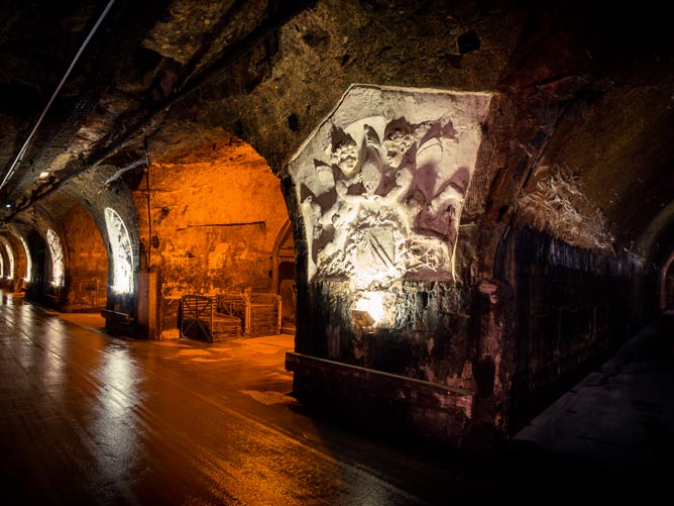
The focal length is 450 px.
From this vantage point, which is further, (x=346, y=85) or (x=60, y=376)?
(x=60, y=376)

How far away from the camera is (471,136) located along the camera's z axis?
14.3 feet

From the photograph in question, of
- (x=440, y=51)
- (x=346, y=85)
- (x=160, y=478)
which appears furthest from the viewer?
(x=346, y=85)

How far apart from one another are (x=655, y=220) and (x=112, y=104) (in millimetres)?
12005

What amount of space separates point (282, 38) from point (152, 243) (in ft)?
25.7

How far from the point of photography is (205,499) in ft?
10.5

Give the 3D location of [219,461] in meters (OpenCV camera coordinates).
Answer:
(-1.05, 1.84, 3.88)

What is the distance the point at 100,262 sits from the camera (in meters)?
18.1

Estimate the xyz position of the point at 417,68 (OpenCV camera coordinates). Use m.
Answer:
(0.76, -1.78, 4.39)

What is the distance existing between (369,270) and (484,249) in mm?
1317

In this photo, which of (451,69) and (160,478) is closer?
(160,478)

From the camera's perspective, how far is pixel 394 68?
4506 millimetres

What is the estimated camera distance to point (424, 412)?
4507mm

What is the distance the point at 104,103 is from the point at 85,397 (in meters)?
4.39

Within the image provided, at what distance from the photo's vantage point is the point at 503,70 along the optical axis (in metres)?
3.96

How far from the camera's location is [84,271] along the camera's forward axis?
693 inches

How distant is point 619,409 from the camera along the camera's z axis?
5.83 metres

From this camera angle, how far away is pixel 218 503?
125 inches

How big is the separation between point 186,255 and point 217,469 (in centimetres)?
882

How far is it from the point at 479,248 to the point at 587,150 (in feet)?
5.29

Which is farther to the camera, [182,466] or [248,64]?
[248,64]

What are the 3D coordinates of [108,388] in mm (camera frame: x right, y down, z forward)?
(-3238, 1915, 6070)

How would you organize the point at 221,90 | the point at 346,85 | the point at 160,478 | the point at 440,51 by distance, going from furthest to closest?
the point at 221,90 > the point at 346,85 > the point at 440,51 > the point at 160,478
